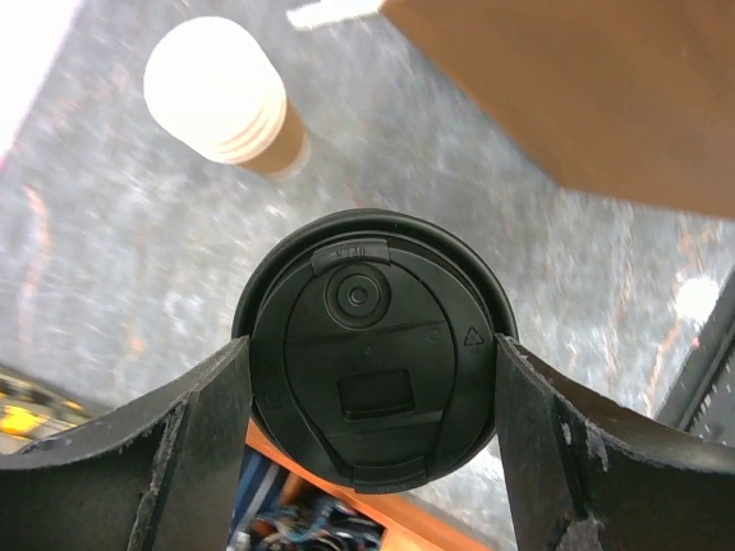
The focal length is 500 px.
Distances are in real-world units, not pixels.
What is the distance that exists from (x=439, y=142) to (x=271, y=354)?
0.346m

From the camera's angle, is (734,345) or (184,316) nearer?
(734,345)

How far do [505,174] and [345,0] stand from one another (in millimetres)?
233

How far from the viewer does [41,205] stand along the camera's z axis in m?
0.545

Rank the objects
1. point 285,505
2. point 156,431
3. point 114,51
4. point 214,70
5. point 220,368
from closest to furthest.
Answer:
point 156,431
point 220,368
point 214,70
point 285,505
point 114,51

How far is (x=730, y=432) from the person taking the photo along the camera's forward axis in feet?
1.192

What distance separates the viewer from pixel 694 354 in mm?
378

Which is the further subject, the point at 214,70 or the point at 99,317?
the point at 99,317

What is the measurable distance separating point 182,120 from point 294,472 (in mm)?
277

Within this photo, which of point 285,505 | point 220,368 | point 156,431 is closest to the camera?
point 156,431

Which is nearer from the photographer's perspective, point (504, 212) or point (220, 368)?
point (220, 368)

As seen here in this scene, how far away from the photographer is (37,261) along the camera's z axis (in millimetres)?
538

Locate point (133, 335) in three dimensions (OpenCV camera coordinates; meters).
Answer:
(-0.231, 0.060, 0.498)

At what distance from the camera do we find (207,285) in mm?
485

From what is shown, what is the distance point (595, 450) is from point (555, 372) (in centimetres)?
3.7

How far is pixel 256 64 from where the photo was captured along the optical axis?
35.2cm

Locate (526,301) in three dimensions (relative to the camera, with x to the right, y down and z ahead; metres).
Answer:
(0.132, 0.021, 0.412)

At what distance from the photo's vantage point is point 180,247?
0.497 metres

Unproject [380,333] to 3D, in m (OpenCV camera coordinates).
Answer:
(0.004, 0.016, 0.142)

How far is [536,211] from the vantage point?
1.374ft

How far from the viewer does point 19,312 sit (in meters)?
0.535

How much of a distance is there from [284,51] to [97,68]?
217mm
